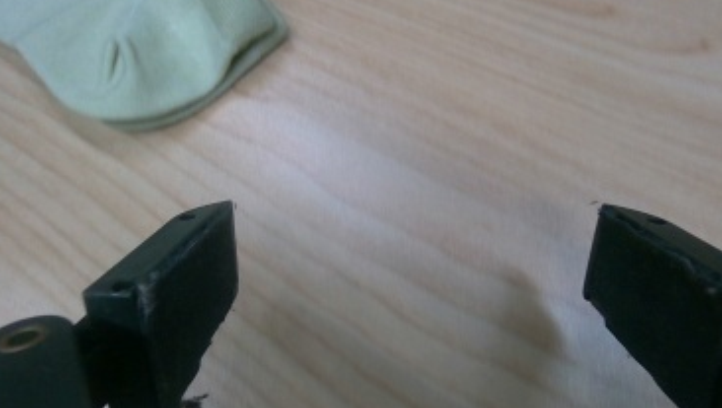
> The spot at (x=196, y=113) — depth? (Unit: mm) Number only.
141
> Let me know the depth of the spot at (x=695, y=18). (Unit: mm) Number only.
157
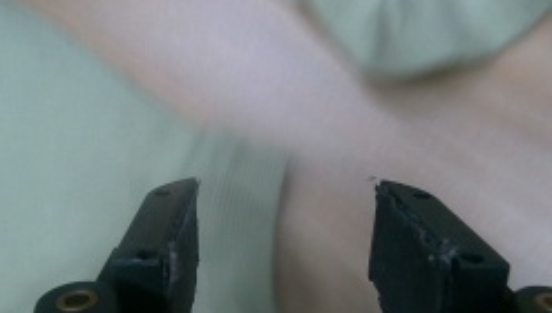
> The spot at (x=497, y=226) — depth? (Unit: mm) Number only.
138
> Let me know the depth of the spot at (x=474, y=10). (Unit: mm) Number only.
162
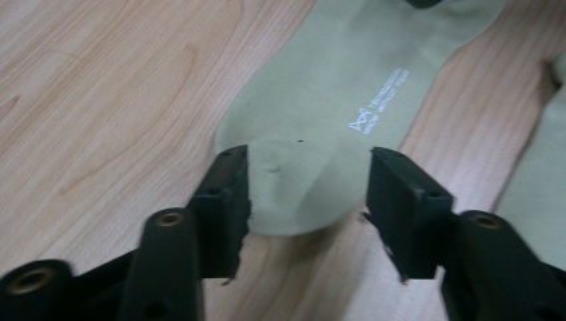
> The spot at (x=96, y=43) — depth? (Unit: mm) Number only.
164
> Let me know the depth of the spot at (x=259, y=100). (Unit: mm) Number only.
149
